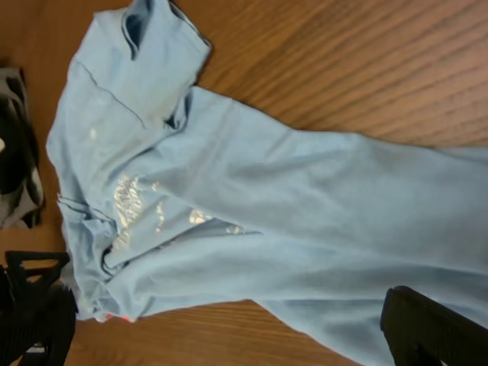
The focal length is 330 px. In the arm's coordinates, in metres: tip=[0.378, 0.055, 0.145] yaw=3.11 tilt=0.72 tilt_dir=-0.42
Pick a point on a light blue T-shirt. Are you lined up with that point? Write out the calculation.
Light blue T-shirt: pixel (228, 207)
Where the gripper would land, going straight down: (373, 209)
Gap right in the picture ≈ -0.114 m
Gap up in the picture ≈ -0.019 m
Picture right, in the arm's axes = (cos(yaw), sin(yaw)) = (cos(3.11), sin(3.11)) = (-1.000, 0.032)
Picture up, in the arm's axes = (-sin(yaw), cos(yaw)) = (-0.032, -1.000)
Move = gap right · picture right + gap up · picture up = -0.114 · (-1.000, 0.032) + (-0.019) · (-0.032, -1.000) = (0.115, 0.015) m
Target = tip + move = (0.378, 0.055) + (0.115, 0.015) = (0.493, 0.070) m
Length of the move = √(0.115² + 0.015²) = 0.116 m
Lined up (within 0.02 m)? 0.116 ≥ 0.02, so no
